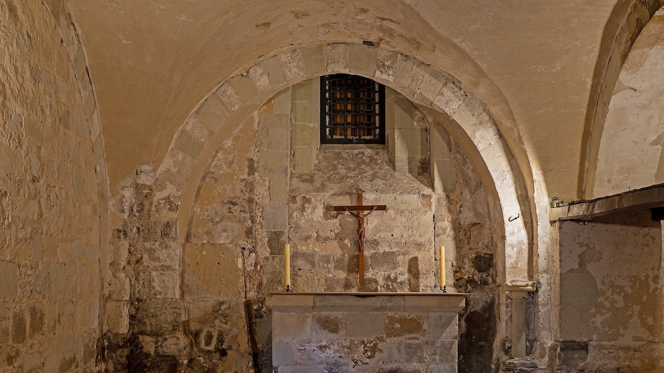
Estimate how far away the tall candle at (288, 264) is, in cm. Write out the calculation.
Edges: (286, 242), (287, 291)
Real span ≈ 43.5 cm
Apparent span = √((287 - 286)² + (291 - 242)²) = 49 px
Focal length ≈ 650 px
Distance from the camera = focal length × real span / apparent span = 650 × 43.5 / 49 = 577.0 cm
